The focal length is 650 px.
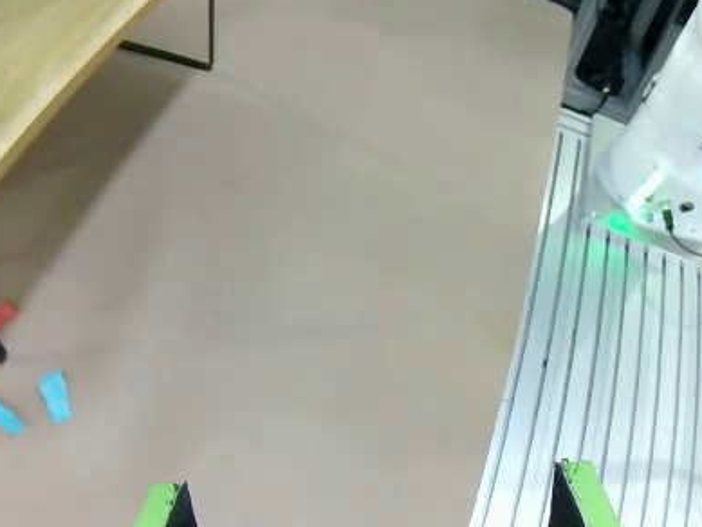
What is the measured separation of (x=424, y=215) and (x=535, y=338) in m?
0.230

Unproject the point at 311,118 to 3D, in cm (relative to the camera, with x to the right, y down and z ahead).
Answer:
(-4.2, -15.6, 69.2)

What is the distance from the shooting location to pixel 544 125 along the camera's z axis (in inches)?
29.62

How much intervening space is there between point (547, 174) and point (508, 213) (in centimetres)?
8.7

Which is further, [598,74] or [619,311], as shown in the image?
[598,74]

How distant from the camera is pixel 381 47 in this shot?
0.788m

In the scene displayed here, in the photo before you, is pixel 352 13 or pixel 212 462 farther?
pixel 352 13

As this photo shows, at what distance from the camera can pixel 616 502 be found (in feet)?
2.112

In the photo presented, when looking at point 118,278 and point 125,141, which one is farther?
point 125,141

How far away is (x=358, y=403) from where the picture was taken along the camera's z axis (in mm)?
516

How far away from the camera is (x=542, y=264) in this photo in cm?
81.9

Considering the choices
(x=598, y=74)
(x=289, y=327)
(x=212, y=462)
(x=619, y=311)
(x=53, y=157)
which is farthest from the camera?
(x=598, y=74)

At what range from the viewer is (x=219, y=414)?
1.613 ft

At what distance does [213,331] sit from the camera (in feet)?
1.747

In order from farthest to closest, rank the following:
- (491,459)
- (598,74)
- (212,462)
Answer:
(598,74) → (491,459) → (212,462)

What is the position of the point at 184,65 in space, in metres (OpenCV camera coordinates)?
(-0.188, -0.228, 0.714)

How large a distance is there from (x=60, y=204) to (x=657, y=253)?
2.506 feet

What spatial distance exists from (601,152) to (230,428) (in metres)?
0.729

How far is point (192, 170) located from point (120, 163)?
74mm

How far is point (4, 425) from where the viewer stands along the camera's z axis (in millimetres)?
452

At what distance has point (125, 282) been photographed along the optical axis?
0.544 metres

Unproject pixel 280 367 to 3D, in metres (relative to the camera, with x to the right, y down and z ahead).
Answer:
(-0.057, 0.084, 0.524)

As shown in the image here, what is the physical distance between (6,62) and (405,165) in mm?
398
